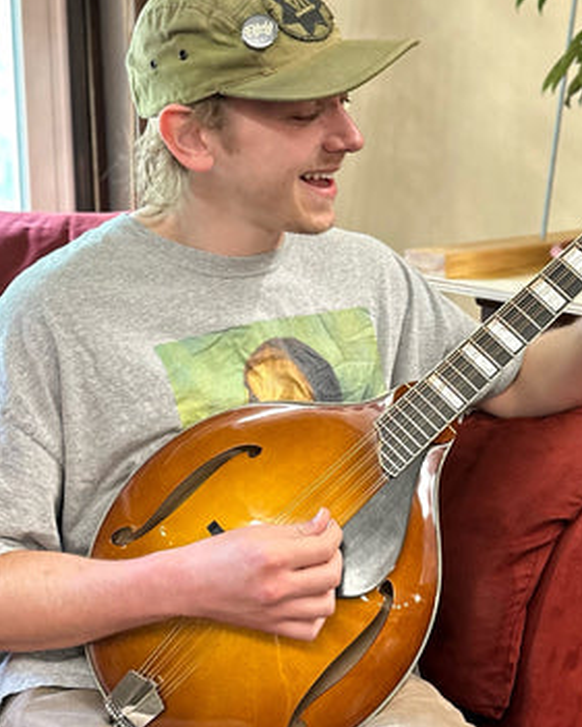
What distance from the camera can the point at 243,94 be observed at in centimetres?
116

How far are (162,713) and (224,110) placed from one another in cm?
58

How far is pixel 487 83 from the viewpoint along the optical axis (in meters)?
2.37

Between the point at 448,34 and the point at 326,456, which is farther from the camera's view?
the point at 448,34

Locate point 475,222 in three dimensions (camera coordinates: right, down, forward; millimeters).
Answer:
(376, -287, 2423)

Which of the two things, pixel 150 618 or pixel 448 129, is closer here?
pixel 150 618

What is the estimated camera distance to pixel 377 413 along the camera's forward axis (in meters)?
1.19

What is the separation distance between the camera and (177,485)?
1117 mm

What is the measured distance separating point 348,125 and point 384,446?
1.07ft

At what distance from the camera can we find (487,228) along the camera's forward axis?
2452 millimetres

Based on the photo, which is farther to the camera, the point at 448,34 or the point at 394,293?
the point at 448,34

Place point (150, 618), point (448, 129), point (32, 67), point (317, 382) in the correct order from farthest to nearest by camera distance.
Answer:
point (448, 129), point (32, 67), point (317, 382), point (150, 618)

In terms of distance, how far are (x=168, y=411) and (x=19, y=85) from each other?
3.11ft

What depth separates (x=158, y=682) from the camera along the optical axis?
3.51 ft

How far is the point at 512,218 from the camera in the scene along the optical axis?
2.50 m

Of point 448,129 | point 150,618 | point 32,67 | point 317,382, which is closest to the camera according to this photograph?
point 150,618

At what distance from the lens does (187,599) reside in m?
1.03

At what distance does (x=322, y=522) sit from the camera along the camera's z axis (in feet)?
3.54

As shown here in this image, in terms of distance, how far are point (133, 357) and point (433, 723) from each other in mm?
456

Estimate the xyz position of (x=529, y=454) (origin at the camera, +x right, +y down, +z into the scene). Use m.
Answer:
(0.26, 0.10, 1.28)

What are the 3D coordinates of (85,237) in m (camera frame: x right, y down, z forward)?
(-0.22, -0.13, 1.28)

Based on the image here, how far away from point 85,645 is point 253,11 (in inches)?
24.6

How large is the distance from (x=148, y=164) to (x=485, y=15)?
1.26 meters
